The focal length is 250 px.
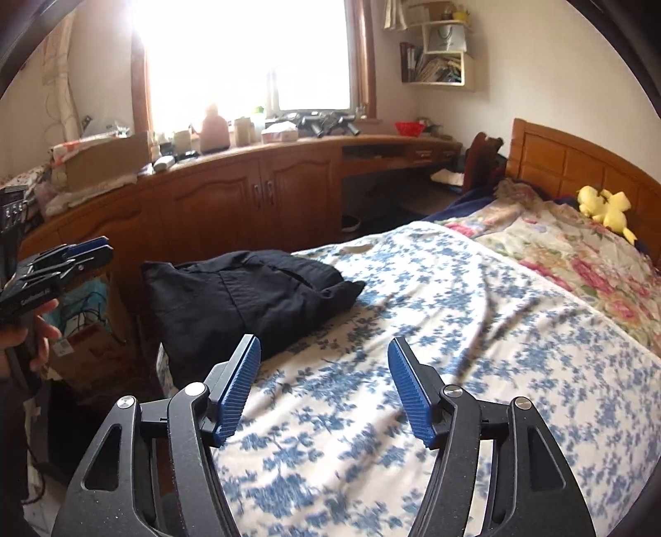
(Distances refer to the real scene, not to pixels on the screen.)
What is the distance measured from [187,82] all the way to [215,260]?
3.650 feet

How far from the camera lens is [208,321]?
0.335 metres

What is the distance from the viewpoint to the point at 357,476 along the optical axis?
0.211 m

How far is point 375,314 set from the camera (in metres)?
0.445

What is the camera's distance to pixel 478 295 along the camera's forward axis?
454 millimetres

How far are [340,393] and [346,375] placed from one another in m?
0.033

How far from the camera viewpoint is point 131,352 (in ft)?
1.919

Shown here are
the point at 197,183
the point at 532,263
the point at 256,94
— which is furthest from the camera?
the point at 256,94

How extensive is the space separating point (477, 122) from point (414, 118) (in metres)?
0.551

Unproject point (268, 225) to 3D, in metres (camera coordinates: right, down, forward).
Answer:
(-0.226, -0.196, 1.009)

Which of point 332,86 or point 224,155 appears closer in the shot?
point 224,155

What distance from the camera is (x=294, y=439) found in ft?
0.822

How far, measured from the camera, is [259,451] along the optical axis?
233 mm

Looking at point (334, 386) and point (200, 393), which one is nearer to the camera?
point (200, 393)

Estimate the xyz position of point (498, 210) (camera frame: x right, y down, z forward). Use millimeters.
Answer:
(791, -286, 924)

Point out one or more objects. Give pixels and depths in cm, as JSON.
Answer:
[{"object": "garment", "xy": [252, 298], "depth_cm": 38.3}, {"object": "bare sheet", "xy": [413, 330], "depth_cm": 41.0}]

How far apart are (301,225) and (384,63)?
1.488 m

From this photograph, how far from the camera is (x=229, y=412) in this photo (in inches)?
3.00
